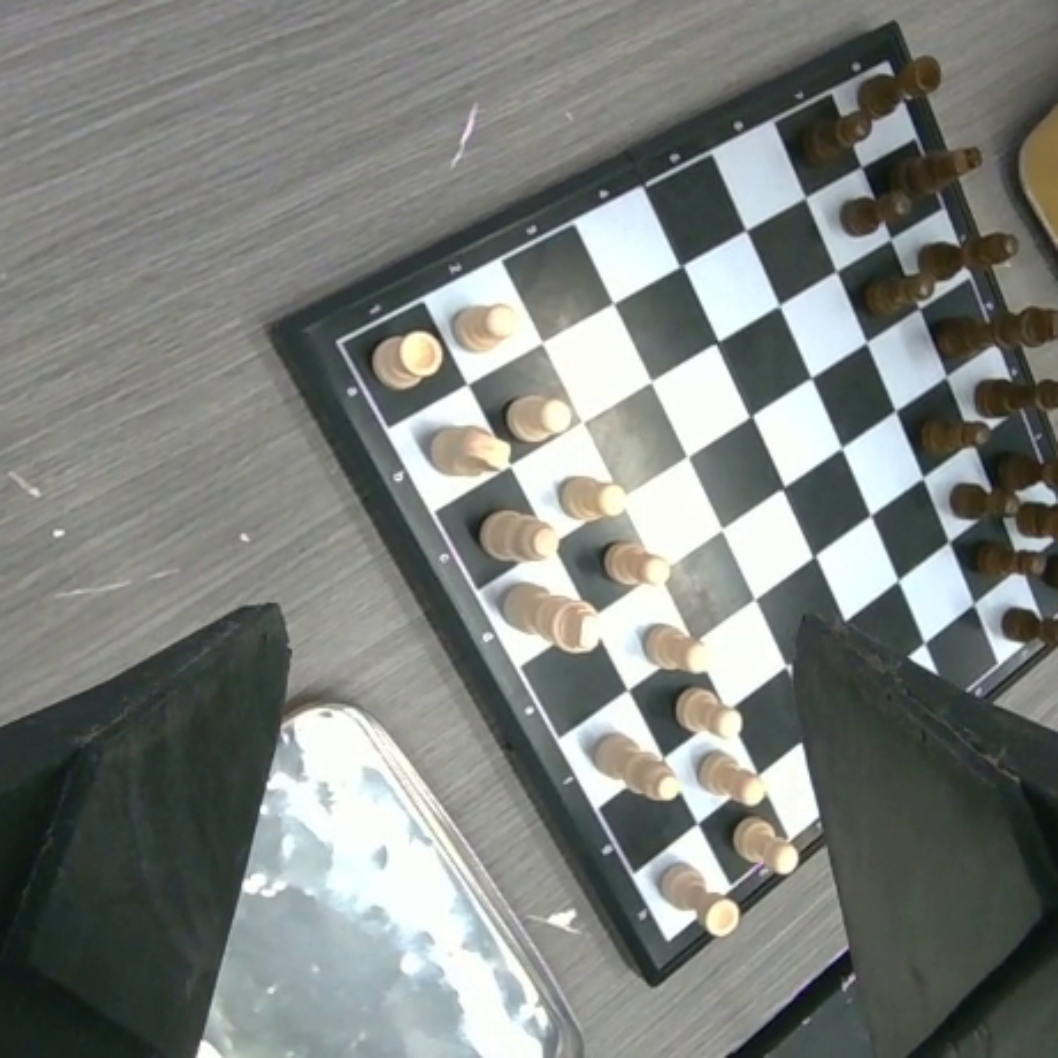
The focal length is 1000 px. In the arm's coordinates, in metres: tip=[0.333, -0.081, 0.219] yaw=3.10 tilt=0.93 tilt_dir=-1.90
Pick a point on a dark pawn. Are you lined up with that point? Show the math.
Dark pawn: at (1024, 626)
Spot straight below the gripper: (322, 563)
Offset right in the image ≈ 0.300 m
Offset up in the image ≈ -0.032 m
Image right, in the arm's axes = (cos(yaw), sin(yaw)) = (cos(3.10), sin(3.10)) = (-0.999, 0.042)
Image up, in the arm's axes = (-sin(yaw), cos(yaw)) = (-0.042, -0.999)
Move = offset right × image right + offset up × image up = 0.300 × (-0.999, 0.042) + (-0.032) × (-0.042, -0.999) = (-0.298, 0.045) m
Target = tip + move = (0.333, -0.081) + (-0.298, 0.045) = (0.035, -0.036) m
Distance to move = √((-0.298)² + 0.045²) = 0.301 m
Lined up (within 0.02 m)? 0.301 ≥ 0.02, so no
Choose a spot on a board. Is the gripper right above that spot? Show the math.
Board: at (753, 396)
Spot straight below the gripper: (322, 563)
Offset right in the image ≈ 0.162 m
Offset up in the image ≈ 0.063 m
Image right, in the arm's axes = (cos(yaw), sin(yaw)) = (cos(3.10), sin(3.10)) = (-0.999, 0.042)
Image up, in the arm's axes = (-sin(yaw), cos(yaw)) = (-0.042, -0.999)
Move = offset right × image right + offset up × image up = 0.162 × (-0.999, 0.042) + 0.063 × (-0.042, -0.999) = (-0.164, -0.056) m
Target = tip + move = (0.333, -0.081) + (-0.164, -0.056) = (0.169, -0.137) m
Distance to move = √((-0.164)² + (-0.056)²) = 0.173 m
Lined up (within 0.02 m)? 0.173 ≥ 0.02, so no
